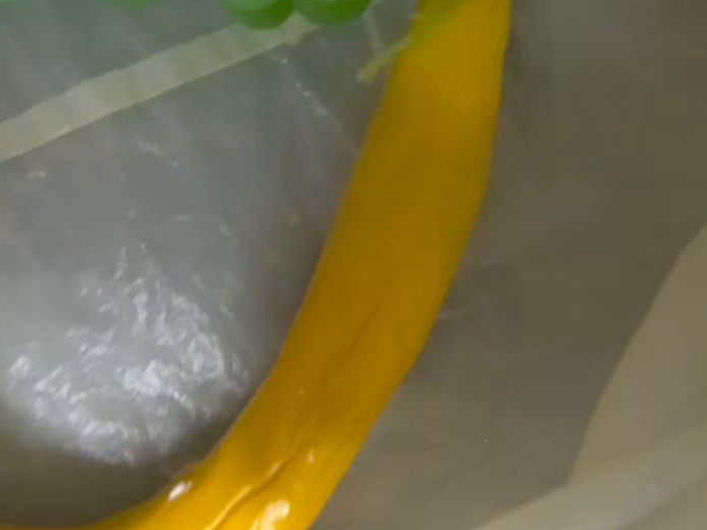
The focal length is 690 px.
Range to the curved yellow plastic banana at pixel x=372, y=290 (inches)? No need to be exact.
6 inches

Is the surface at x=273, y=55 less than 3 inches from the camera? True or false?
false

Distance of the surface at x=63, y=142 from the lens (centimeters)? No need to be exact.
15 centimeters

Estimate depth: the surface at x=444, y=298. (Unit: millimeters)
156 millimeters

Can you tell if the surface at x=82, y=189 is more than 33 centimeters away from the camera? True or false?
false

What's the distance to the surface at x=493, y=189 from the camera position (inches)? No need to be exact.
7 inches

